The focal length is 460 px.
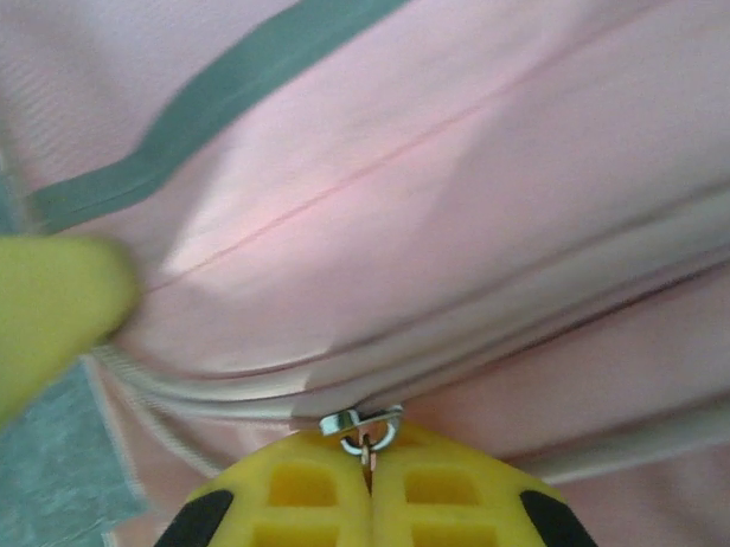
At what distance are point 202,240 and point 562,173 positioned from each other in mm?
70

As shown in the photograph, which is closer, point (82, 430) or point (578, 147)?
point (578, 147)

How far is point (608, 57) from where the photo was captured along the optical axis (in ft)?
0.228

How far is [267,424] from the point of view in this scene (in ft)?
0.308

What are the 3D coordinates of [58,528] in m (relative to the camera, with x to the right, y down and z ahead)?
(-0.144, 0.120, 0.221)

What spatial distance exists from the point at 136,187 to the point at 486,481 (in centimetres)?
9.1

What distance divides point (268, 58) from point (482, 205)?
0.164ft

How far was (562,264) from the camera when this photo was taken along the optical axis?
0.245 feet

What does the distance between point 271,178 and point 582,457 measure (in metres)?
0.076

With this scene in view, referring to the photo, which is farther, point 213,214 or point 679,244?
point 213,214

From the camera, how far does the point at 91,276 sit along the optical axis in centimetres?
9.6

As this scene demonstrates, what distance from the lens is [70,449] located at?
0.226 meters

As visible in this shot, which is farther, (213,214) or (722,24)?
(213,214)

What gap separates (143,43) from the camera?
0.101m

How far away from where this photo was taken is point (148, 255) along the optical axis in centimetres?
10.2

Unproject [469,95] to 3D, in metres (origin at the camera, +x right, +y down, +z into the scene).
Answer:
(0.018, -0.030, 0.077)

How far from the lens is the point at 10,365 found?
0.077m

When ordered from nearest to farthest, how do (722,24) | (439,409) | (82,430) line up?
(722,24) < (439,409) < (82,430)

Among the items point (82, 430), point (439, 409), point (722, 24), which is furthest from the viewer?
point (82, 430)

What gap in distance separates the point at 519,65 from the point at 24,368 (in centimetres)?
9.6

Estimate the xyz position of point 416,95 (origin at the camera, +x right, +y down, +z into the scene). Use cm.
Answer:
(0.9, -3.1, 8.0)

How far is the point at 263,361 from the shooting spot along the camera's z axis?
9.4 cm

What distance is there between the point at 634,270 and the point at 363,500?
5.4 centimetres
